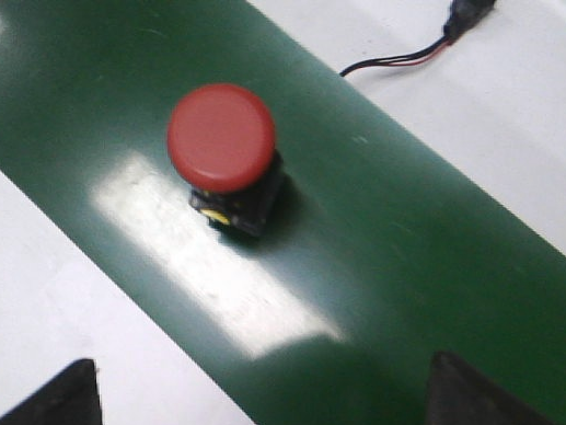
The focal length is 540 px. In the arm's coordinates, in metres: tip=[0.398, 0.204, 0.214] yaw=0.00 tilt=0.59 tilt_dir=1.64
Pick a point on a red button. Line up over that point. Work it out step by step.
Red button: at (220, 125)
Where the gripper would land: (288, 386)
Gap right in the image: about -0.020 m
Gap up in the image: about 0.091 m
Image right, in the arm's axes = (cos(yaw), sin(yaw)) = (cos(0.00), sin(0.00)) = (1.000, 0.000)
Image up, in the arm's axes = (-sin(yaw), cos(yaw)) = (0.000, 1.000)
Move = gap right * image right + gap up * image up = -0.020 * (1.000, 0.000) + 0.091 * (0.000, 1.000) = (-0.020, 0.091) m
Goal = tip + move = (0.398, 0.204) + (-0.020, 0.091) = (0.378, 0.295) m
Distance to move = sqrt((-0.020)^2 + 0.091^2) = 0.093 m
Already lined up (within 0.02 m)? 0.093 >= 0.02, so no
